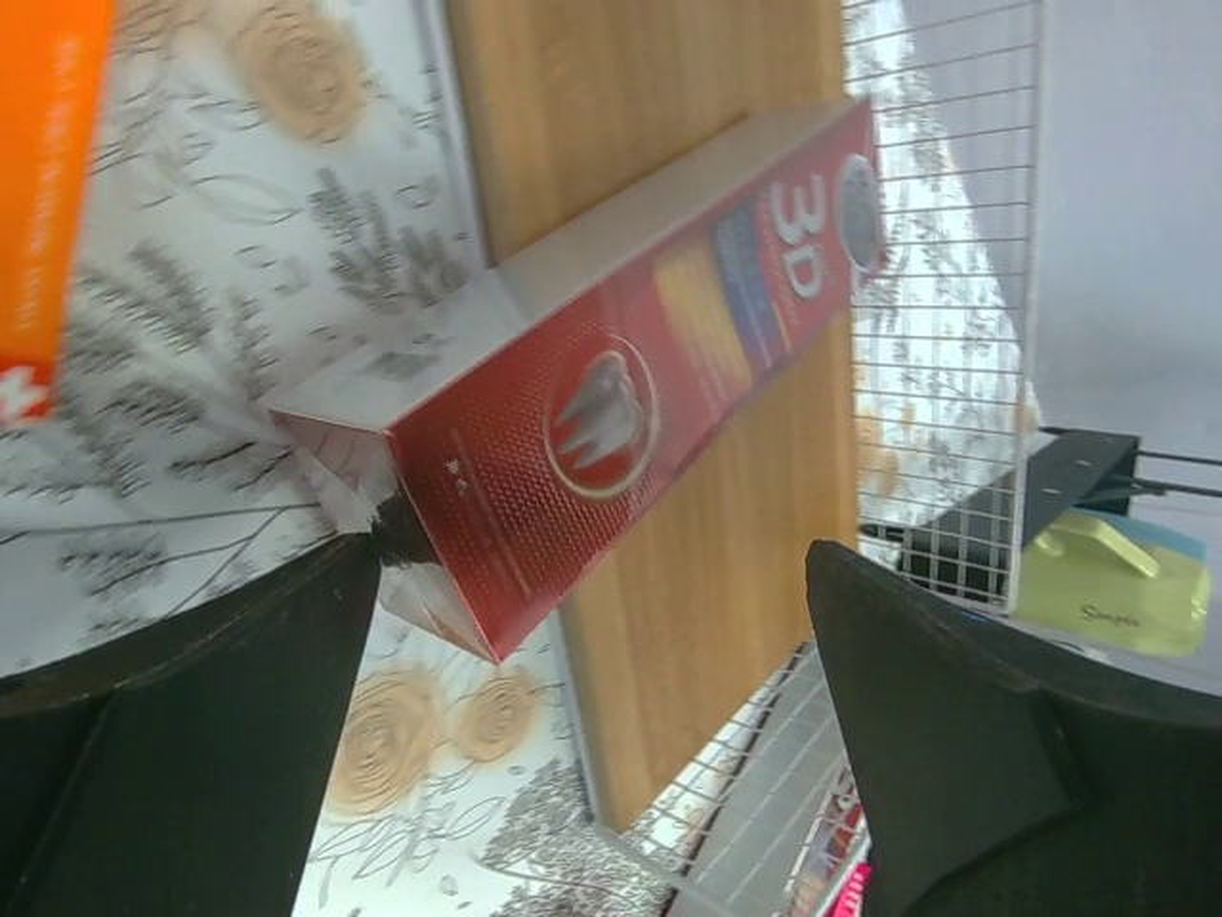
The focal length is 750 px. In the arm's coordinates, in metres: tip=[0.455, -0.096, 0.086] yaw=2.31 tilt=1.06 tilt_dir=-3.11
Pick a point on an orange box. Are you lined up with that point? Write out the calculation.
Orange box: pixel (52, 62)
Where the gripper would land if lowered vertically: (565, 550)
Gap right in the image ≈ -0.077 m
Gap up in the image ≈ 0.078 m
Image right, in the arm's axes = (cos(yaw), sin(yaw)) = (cos(2.31), sin(2.31)) = (-0.674, 0.739)
Image up, in the arm's axes = (-sin(yaw), cos(yaw)) = (-0.739, -0.674)
Move = gap right × image right + gap up × image up = -0.077 × (-0.674, 0.739) + 0.078 × (-0.739, -0.674) = (-0.006, -0.109) m
Goal = tip + move = (0.455, -0.096) + (-0.006, -0.109) = (0.449, -0.205) m
Distance to move = √((-0.006)² + (-0.109)²) = 0.109 m
Lined up (within 0.02 m)? 0.109 ≥ 0.02, so no
